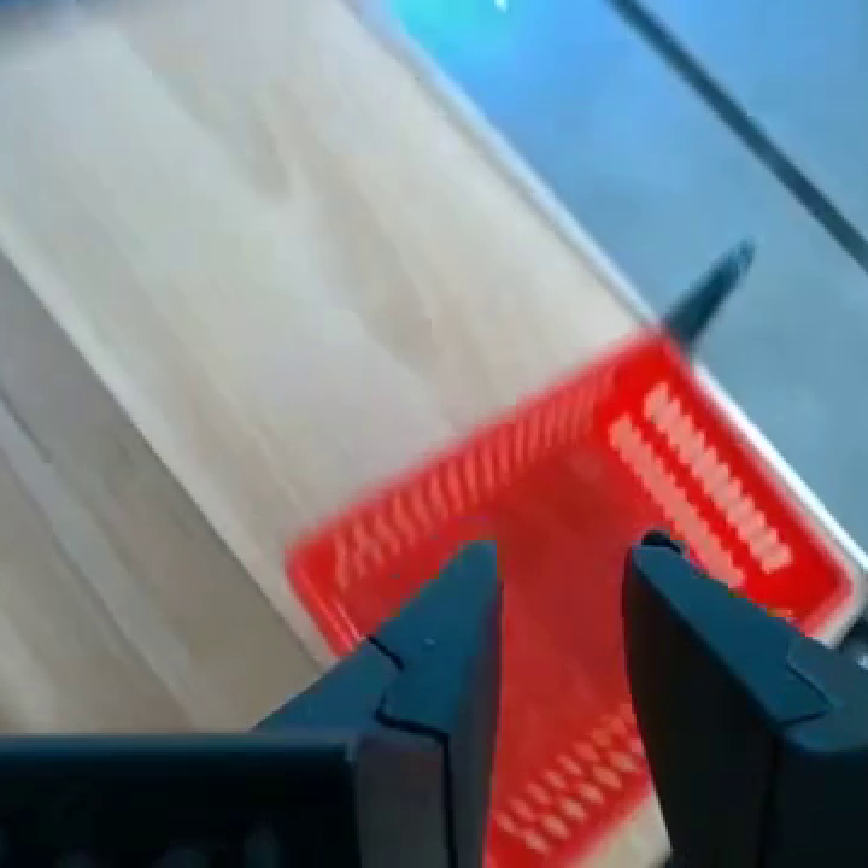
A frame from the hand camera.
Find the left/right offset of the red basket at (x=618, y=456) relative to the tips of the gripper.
Right: 42 millimeters

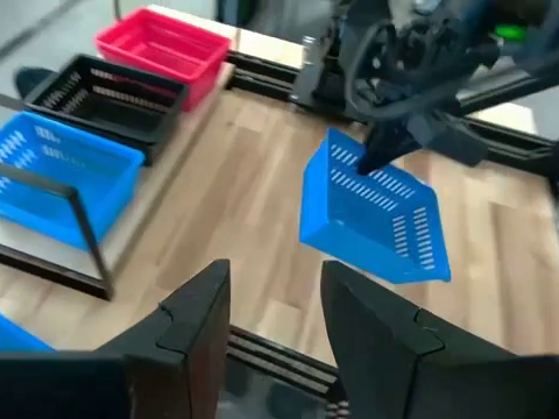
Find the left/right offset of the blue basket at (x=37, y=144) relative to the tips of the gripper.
Left: 255 millimeters

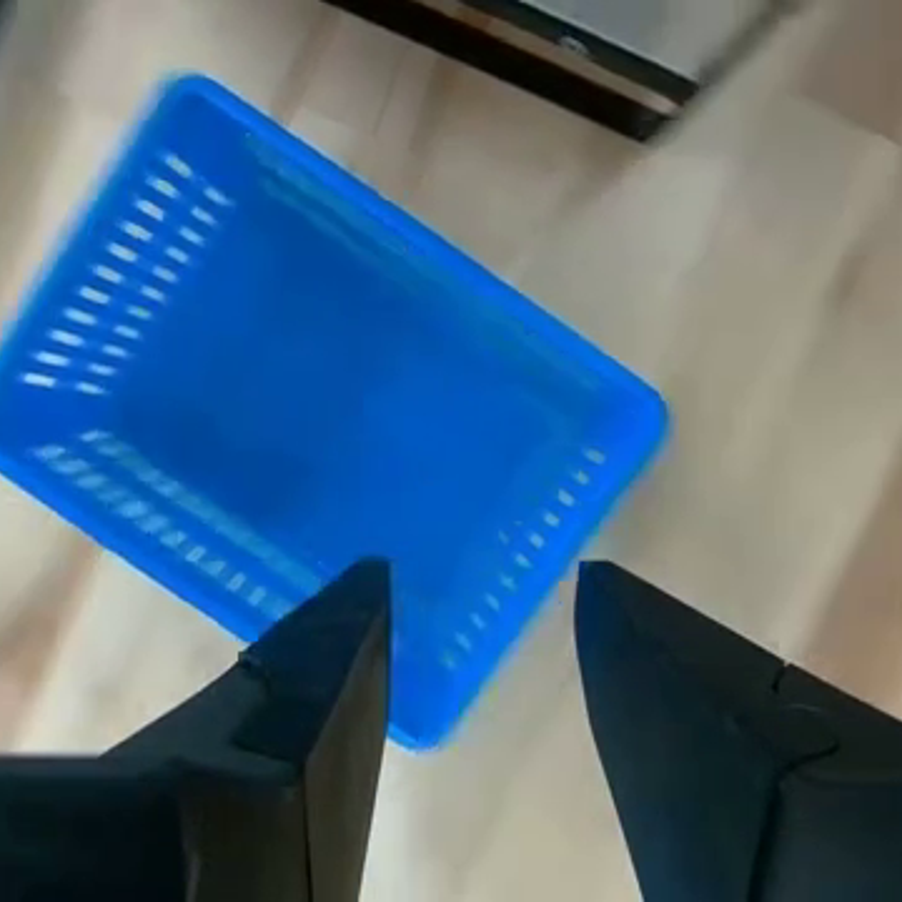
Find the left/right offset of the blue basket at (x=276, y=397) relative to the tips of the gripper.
Left: 59 millimeters

